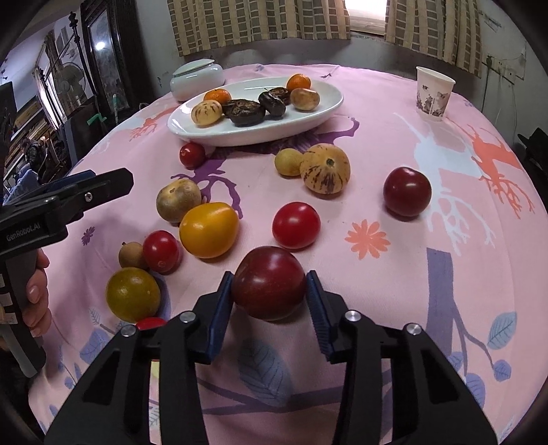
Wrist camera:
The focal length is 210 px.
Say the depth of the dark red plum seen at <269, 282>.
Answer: roughly 98 mm
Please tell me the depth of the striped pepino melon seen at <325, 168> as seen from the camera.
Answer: roughly 151 mm
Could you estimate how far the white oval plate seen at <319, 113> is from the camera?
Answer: roughly 193 mm
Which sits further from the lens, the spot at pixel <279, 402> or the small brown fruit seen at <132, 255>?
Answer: the small brown fruit seen at <132, 255>
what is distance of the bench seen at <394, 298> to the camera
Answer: roughly 110 mm
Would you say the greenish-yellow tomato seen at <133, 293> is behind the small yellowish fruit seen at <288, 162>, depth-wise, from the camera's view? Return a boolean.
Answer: false
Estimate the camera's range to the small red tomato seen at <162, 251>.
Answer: roughly 132 mm
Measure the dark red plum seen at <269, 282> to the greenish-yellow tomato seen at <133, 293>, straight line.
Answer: roughly 85 mm
